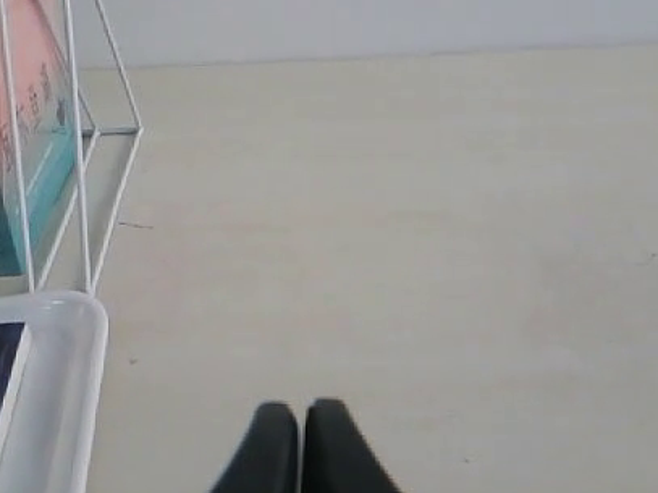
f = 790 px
From this vantage point, how far off is the point at (256, 144), in cm?
55.0 centimeters

Is the point at (497, 285) at less than 20 centimeters from the camera? Answer yes or no.
no

Check whether the point at (37, 327) lies at a greater depth than the point at (484, 122). Answer yes or no.
no

The point at (50, 448) — depth, in cm?
33.5 centimeters

distance from the point at (5, 412) to the point at (414, 442), in cm?
17.7 centimeters

What's the z-distance of the point at (5, 412) from the camera, in cm?
34.4 centimeters

